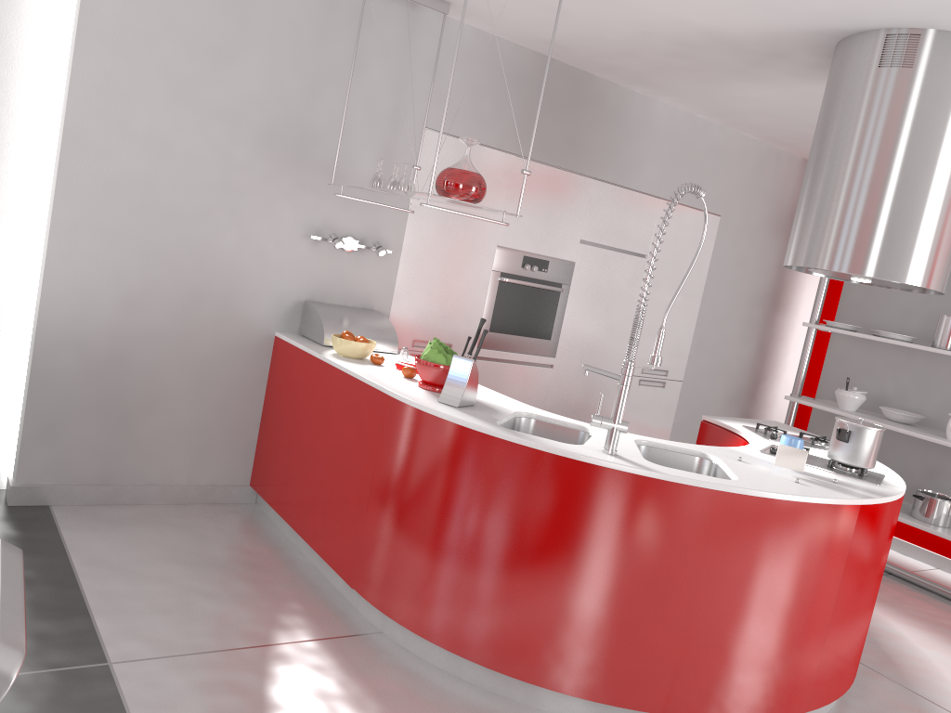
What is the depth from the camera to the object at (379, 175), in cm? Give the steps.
Edge pixels: (379, 160), (380, 189)
True size across the view ≈ 12.9 cm
Size in pixels = sqrt((380 - 379)^2 + (189 - 160)^2) = 29 px
Focal length ≈ 820 px
Depth = focal length * true size / size in pixels = 820 * 12.9 / 29 = 364.8 cm
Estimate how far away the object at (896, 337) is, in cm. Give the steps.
Edge pixels: (873, 332), (914, 340)
True size across the view ≈ 26.0 cm
Size in pixels = sqrt((914 - 873)^2 + (340 - 332)^2) = 42 px
Depth = focal length * true size / size in pixels = 820 * 26.0 / 42 = 507.6 cm
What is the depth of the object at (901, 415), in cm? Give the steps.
Edge pixels: (879, 407), (923, 418)
True size across the view ≈ 29.3 cm
Size in pixels = sqrt((923 - 879)^2 + (418 - 407)^2) = 45 px
Depth = focal length * true size / size in pixels = 820 * 29.3 / 45 = 533.9 cm
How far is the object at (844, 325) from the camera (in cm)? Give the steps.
Edge pixels: (822, 321), (860, 329)
True size across the view ≈ 26.0 cm
Size in pixels = sqrt((860 - 822)^2 + (329 - 321)^2) = 39 px
Depth = focal length * true size / size in pixels = 820 * 26.0 / 39 = 546.7 cm
